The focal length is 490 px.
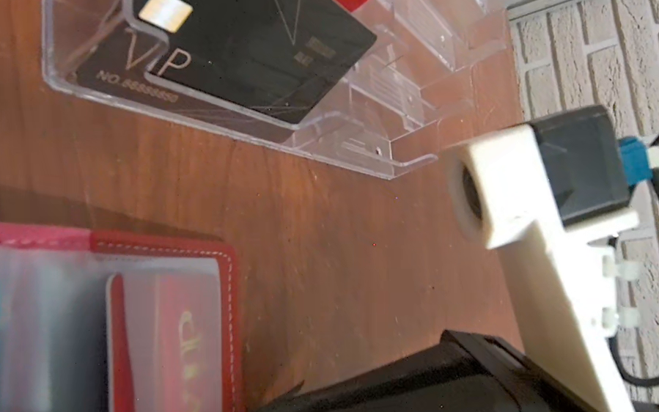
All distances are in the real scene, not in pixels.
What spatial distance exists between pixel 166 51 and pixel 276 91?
0.147 ft

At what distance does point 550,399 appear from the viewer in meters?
0.149

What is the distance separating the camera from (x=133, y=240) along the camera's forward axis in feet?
0.441

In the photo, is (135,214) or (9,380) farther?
(135,214)

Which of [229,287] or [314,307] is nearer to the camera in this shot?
[229,287]

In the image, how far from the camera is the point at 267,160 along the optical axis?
191 mm

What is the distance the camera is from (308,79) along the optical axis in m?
0.171

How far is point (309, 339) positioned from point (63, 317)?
0.345ft

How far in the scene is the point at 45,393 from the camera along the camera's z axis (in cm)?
10.7

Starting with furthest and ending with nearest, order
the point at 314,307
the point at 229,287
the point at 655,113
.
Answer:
the point at 655,113
the point at 314,307
the point at 229,287

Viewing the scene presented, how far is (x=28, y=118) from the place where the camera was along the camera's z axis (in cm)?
11.8

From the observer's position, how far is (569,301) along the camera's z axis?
136mm

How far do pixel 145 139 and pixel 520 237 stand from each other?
0.370ft

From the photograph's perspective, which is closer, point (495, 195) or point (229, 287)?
point (495, 195)

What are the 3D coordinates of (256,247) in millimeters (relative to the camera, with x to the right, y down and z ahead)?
(-26, 14, 180)

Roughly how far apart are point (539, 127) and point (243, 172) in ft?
0.330

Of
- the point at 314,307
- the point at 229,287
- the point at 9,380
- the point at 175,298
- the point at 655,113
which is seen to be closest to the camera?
the point at 9,380

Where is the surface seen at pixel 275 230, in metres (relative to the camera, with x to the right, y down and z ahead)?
(-0.020, 0.009, 0.190)

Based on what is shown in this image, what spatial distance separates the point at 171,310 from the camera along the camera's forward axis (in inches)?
5.21

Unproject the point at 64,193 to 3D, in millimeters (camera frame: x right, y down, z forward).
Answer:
(-64, -3, 123)

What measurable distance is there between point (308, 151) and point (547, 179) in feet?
0.346

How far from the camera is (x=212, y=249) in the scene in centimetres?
15.9

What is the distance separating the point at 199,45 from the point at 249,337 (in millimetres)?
91
